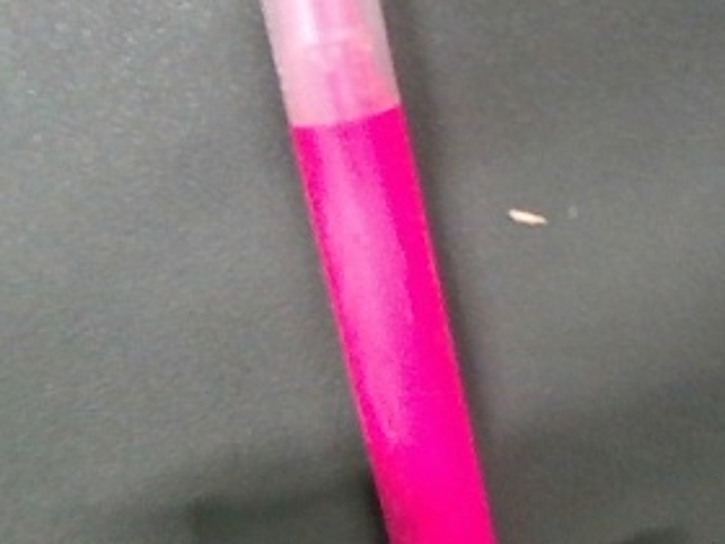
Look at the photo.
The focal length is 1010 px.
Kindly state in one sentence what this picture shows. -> The picture shows a close view of a bright pink, marker-like cylindrical object with a translucent upper section, lying on a dark grey surface.
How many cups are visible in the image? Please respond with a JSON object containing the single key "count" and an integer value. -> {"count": 0}
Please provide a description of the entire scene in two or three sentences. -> A bright magenta-pink, marker-like object with a translucent, paler pink section at its upper end lies diagonally across a dark grey surface, extending beyond the top and bottom of the picture. A tiny pale fleck rests on the surface to its right. Dark, soft shadows appear along the lower part of the view.
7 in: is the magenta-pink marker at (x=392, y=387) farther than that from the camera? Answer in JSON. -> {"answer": false}
